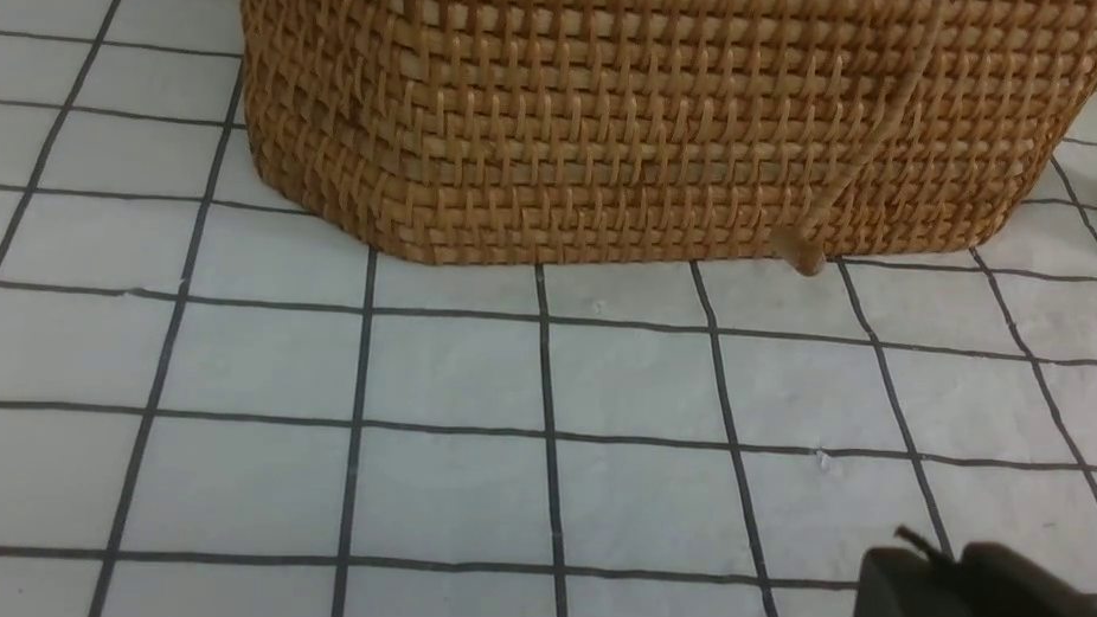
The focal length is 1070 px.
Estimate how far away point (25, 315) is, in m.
0.278
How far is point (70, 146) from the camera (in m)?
0.326
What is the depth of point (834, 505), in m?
0.270
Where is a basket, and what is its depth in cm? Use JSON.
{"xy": [662, 81], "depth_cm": 27.8}
